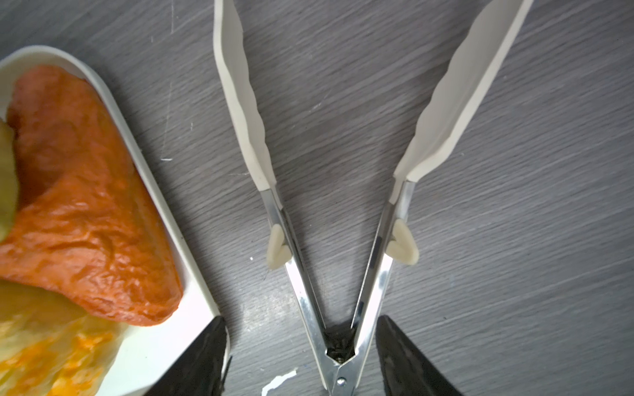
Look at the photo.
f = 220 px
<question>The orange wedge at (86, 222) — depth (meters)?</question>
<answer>About 0.106 meters from the camera.</answer>
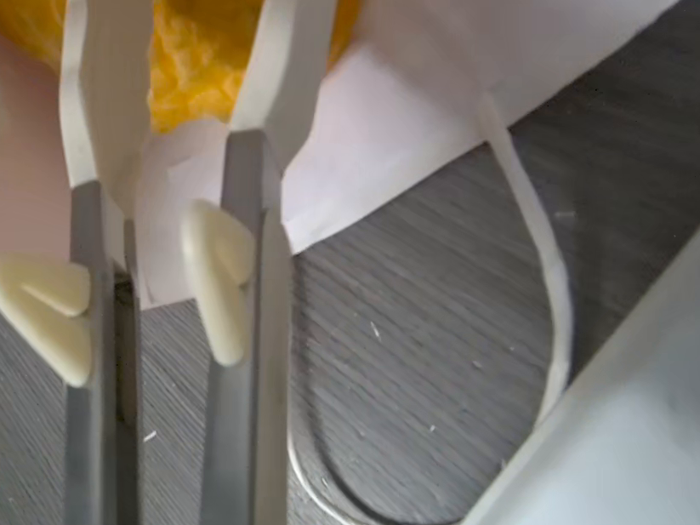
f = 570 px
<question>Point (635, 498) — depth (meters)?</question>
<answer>About 0.157 meters from the camera.</answer>
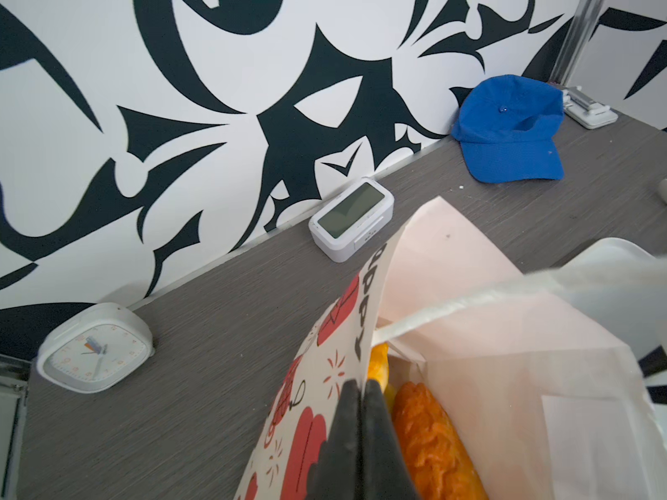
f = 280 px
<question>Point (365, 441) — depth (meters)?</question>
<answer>About 0.073 meters from the camera.</answer>
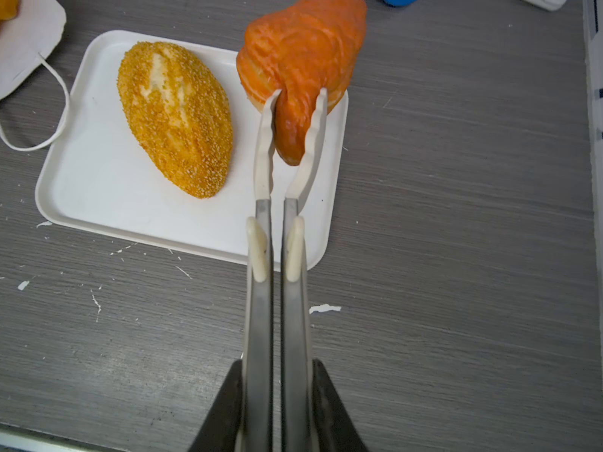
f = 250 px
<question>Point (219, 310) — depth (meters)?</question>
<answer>About 0.248 meters from the camera.</answer>
